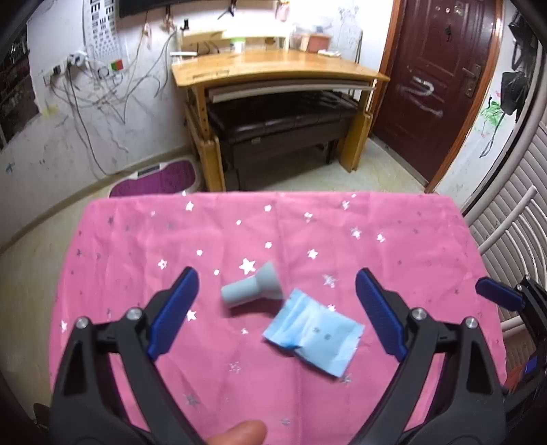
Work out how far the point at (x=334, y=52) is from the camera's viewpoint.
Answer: It's roughly 110.5 centimetres from the lens.
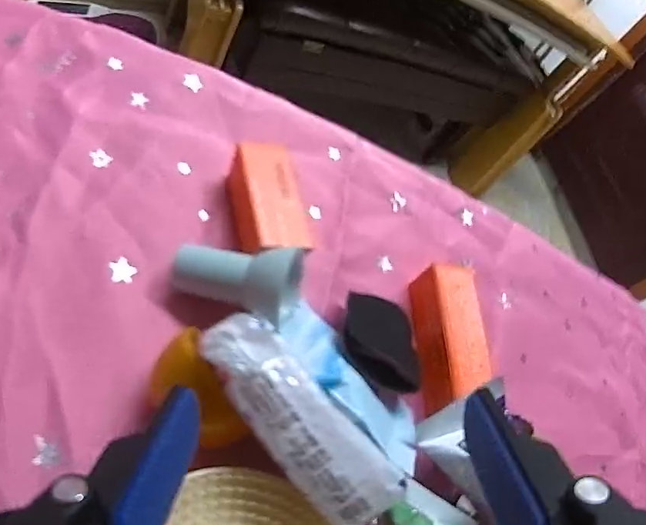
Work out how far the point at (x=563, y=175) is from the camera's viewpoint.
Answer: It's roughly 182.6 centimetres from the lens.
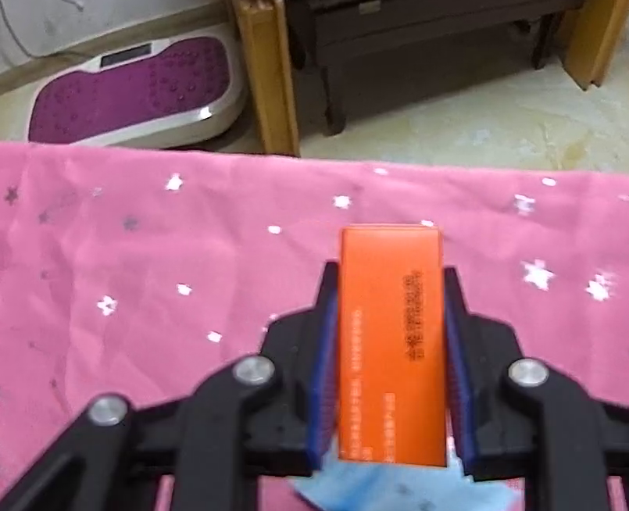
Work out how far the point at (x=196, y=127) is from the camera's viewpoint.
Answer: It's roughly 112.9 centimetres from the lens.
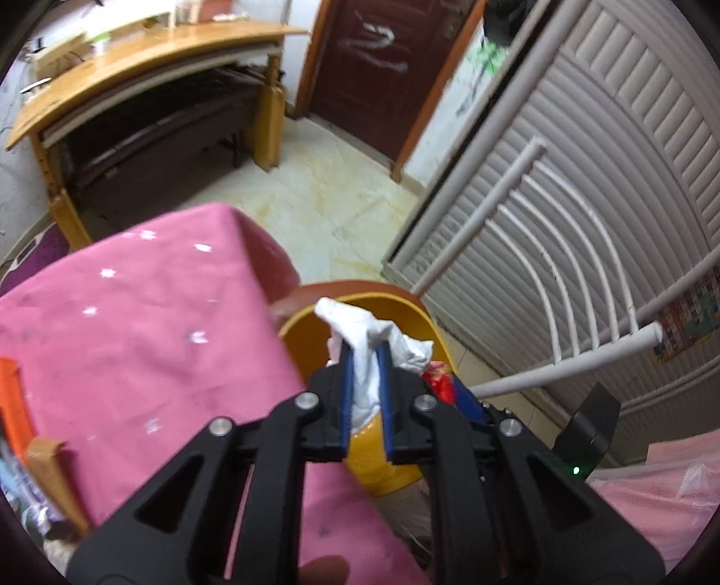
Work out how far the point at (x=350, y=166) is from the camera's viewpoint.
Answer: It's roughly 148.4 centimetres from the lens.
